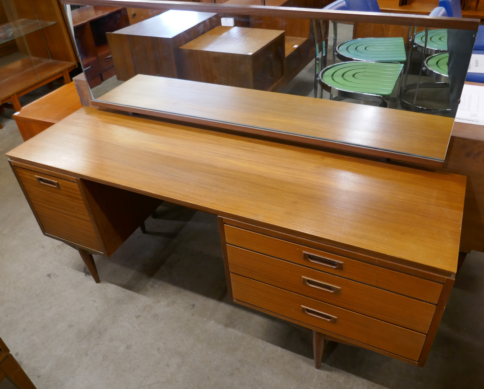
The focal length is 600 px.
Q: How far is the drawer front at pixel (335, 265) from me, looking through this camera? (in meters) Number only.
A: 1.62
Q: How far is the teak dressing table from me, looking through this camera? (in meters) Number only.
A: 1.63
Q: How far is the right drawer bank from me, looking through this camera? (in meters) Number only.
A: 1.68
Q: How far is the recessed wooden handle at pixel (323, 260) from me, looking through this camera? (in meters) Number only.
A: 1.64
Q: How far is pixel (66, 185) from me, looking through this camera? (in meters) Number only.
A: 1.96
